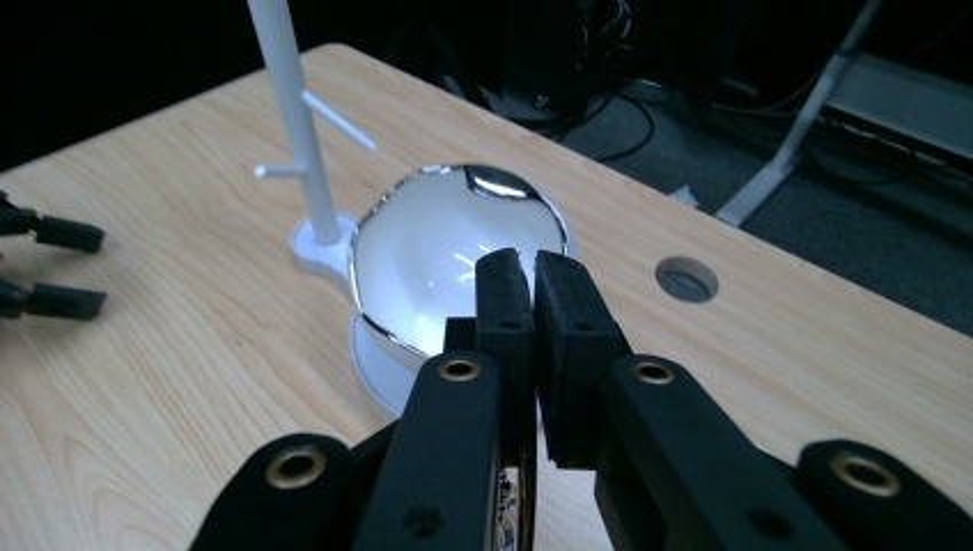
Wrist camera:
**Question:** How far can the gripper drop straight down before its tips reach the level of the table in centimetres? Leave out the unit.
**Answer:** 20.7

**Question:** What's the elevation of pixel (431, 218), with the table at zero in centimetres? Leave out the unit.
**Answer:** 8.4

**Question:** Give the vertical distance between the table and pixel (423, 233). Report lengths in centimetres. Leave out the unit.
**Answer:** 7.4

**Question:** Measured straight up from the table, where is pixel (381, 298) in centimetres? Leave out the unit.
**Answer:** 6.9

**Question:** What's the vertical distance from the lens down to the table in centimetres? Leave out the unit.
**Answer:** 29.7

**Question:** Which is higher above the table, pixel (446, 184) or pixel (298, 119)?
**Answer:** pixel (298, 119)

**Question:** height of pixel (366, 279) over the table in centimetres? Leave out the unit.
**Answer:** 7.5

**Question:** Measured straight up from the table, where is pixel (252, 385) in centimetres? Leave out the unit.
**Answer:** 0.0

